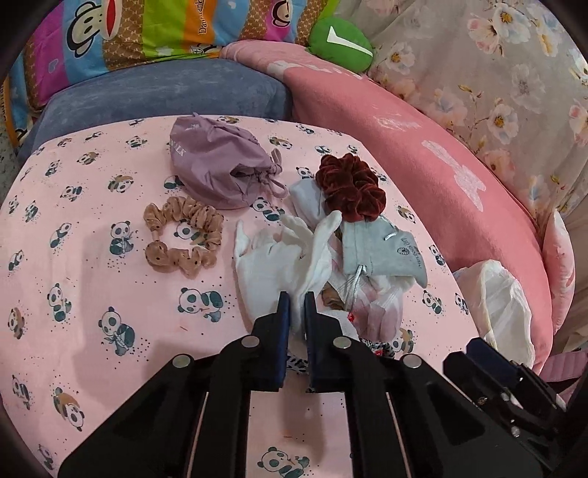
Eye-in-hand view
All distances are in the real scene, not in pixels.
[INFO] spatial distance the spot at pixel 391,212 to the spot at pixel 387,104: 502 millimetres
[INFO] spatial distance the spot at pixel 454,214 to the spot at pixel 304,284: 402 millimetres
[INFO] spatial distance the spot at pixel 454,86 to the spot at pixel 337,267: 1065 millimetres
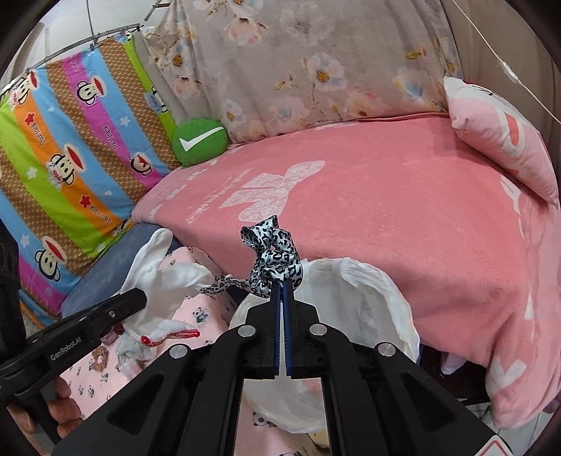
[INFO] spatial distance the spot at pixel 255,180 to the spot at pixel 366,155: 325 millimetres
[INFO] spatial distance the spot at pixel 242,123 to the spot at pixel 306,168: 701 millimetres
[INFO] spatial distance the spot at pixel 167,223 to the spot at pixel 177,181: 408 millimetres
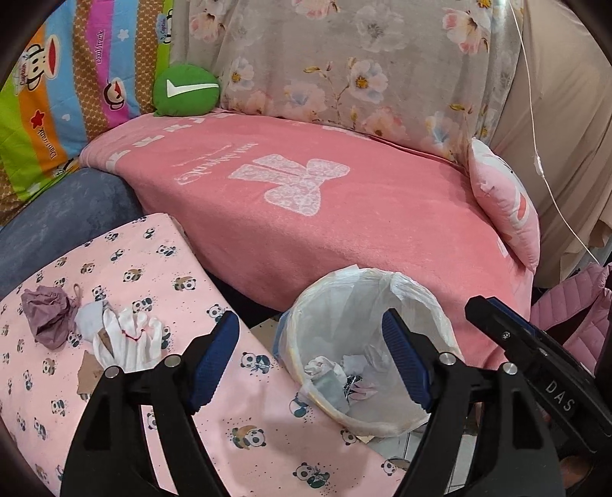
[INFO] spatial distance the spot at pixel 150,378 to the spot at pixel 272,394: 197 millimetres
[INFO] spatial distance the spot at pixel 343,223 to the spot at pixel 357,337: 227 millimetres
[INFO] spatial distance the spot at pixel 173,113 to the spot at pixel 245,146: 630 millimetres
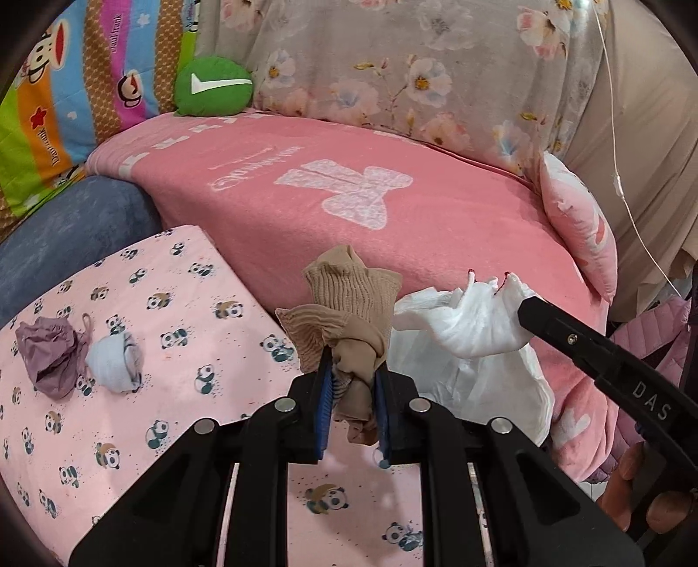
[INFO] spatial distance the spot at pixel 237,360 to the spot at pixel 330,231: 215 millimetres
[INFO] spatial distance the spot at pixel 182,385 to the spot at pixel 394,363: 316 millimetres
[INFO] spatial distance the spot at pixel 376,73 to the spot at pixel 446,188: 522 millimetres
